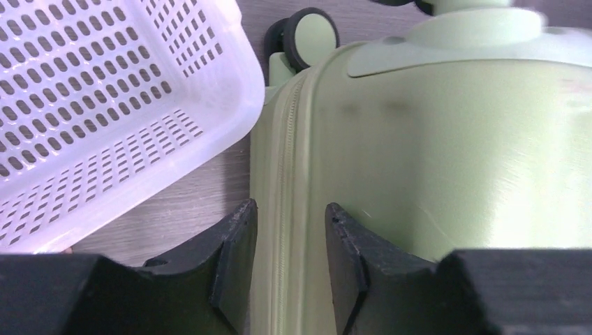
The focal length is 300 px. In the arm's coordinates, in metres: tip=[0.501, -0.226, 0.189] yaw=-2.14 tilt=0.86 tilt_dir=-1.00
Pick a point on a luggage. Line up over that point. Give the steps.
Luggage: pixel (426, 132)
Going straight down, the gripper lands at: (221, 171)
Error right in the image: about 0.026 m
Error up in the image: about 0.036 m
Image right, in the arm's axes = (cos(yaw), sin(yaw)) = (cos(-2.14), sin(-2.14)) = (-0.539, -0.842)
Image up, in the arm's axes = (-sin(yaw), cos(yaw)) = (0.842, -0.539)
Move = error right * image right + error up * image up = 0.026 * (-0.539, -0.842) + 0.036 * (0.842, -0.539) = (0.016, -0.041) m
Target = tip + move = (0.501, -0.226) + (0.016, -0.041) = (0.517, -0.267) m
Length of the move = sqrt(0.016^2 + (-0.041)^2) = 0.044 m
Lined up to begin with (within 0.02 m)? 0.044 >= 0.02, so no
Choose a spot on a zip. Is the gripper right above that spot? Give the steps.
Zip: pixel (286, 158)
Going straight down, the gripper lands at: (221, 171)
Error right in the image: about 0.008 m
Error up in the image: about 0.021 m
Image right, in the arm's axes = (cos(yaw), sin(yaw)) = (cos(-2.14), sin(-2.14)) = (-0.539, -0.842)
Image up, in the arm's axes = (-sin(yaw), cos(yaw)) = (0.842, -0.539)
Move = error right * image right + error up * image up = 0.008 * (-0.539, -0.842) + 0.021 * (0.842, -0.539) = (0.013, -0.018) m
Target = tip + move = (0.501, -0.226) + (0.013, -0.018) = (0.514, -0.244) m
Length of the move = sqrt(0.013^2 + (-0.018)^2) = 0.022 m
Lined up (within 0.02 m)? 0.022 >= 0.02, so no
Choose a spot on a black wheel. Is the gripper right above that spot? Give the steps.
Black wheel: pixel (311, 35)
Going straight down, the gripper lands at: (221, 171)
Error right in the image: about 0.074 m
Error up in the image: about 0.124 m
Image right, in the arm's axes = (cos(yaw), sin(yaw)) = (cos(-2.14), sin(-2.14)) = (-0.539, -0.842)
Image up, in the arm's axes = (-sin(yaw), cos(yaw)) = (0.842, -0.539)
Move = error right * image right + error up * image up = 0.074 * (-0.539, -0.842) + 0.124 * (0.842, -0.539) = (0.065, -0.129) m
Target = tip + move = (0.501, -0.226) + (0.065, -0.129) = (0.566, -0.355) m
Length of the move = sqrt(0.065^2 + (-0.129)^2) = 0.144 m
Lined up (within 0.02 m)? 0.144 >= 0.02, so no
